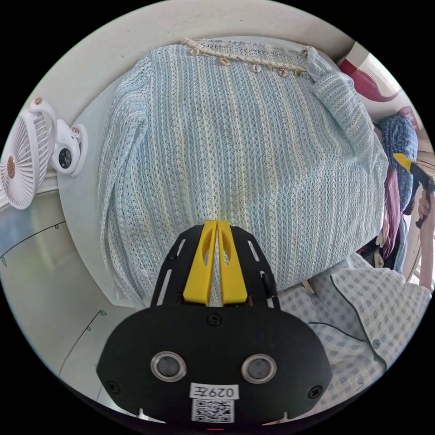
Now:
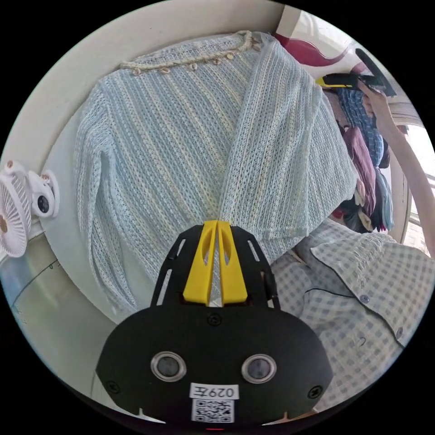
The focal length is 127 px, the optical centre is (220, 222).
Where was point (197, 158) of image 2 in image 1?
[221, 169]
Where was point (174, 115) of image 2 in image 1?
[216, 112]
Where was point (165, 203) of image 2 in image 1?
[174, 203]
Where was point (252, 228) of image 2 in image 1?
hidden
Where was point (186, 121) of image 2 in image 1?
[226, 124]
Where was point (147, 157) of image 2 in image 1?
[171, 147]
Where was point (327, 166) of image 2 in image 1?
[349, 224]
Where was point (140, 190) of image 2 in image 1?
[153, 180]
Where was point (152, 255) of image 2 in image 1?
[144, 249]
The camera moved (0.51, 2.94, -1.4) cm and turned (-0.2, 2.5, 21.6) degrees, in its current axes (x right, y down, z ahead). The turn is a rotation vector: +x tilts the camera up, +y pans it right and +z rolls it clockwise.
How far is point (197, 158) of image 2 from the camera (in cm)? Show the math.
Same point in image 1: (221, 169)
Lens distortion: too large to triangulate
Estimated depth ≈ 17.2 cm
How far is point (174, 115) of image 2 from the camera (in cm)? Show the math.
Same point in image 1: (216, 112)
Lens distortion: too large to triangulate
Estimated depth ≈ 14.6 cm
